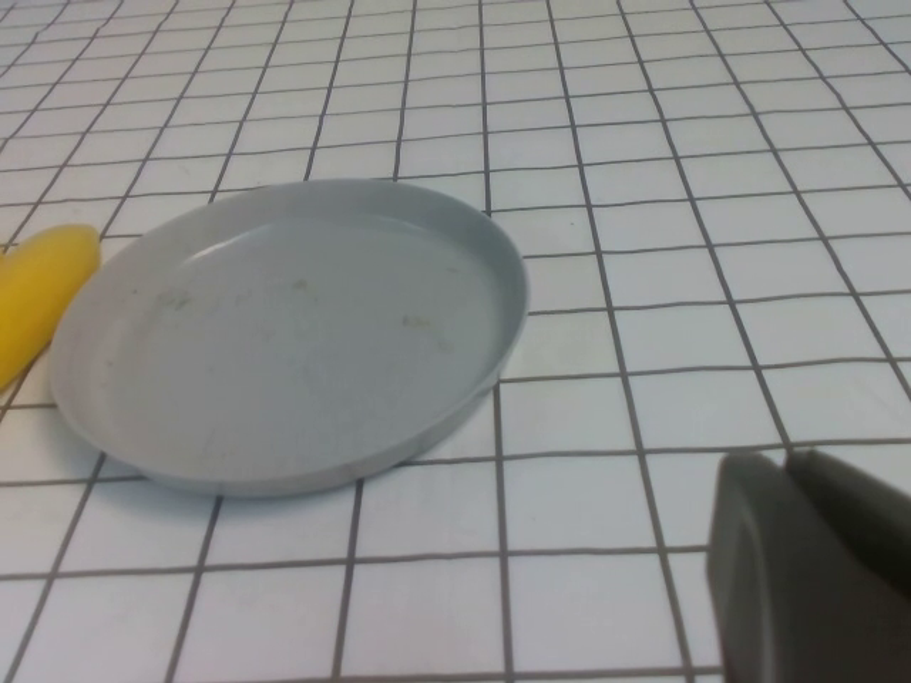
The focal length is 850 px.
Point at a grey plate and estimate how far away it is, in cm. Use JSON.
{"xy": [286, 326], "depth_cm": 34.2}
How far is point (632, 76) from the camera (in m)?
0.491
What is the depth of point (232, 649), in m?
0.241
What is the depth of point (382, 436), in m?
0.293
